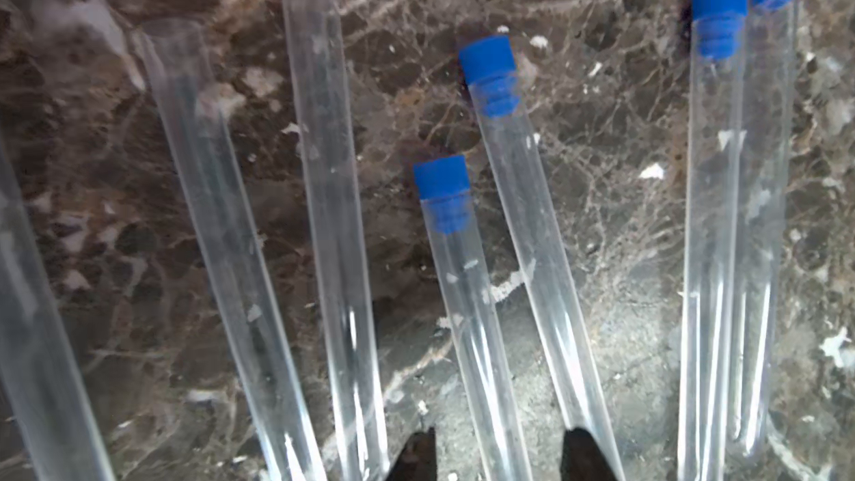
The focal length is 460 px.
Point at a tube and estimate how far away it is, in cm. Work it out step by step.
Location: (177, 63)
Endpoints: (214, 293), (269, 277)
Size in pixels = sqrt((269 - 214)^2 + (293 - 277)^2) = 57 px
True size: about 1.7 cm
Distance = focal length * true size / size in pixels = 460 * 1.7 / 57 = 13.7 cm
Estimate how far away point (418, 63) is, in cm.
14.3
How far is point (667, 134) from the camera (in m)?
0.152
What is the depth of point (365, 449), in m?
0.145
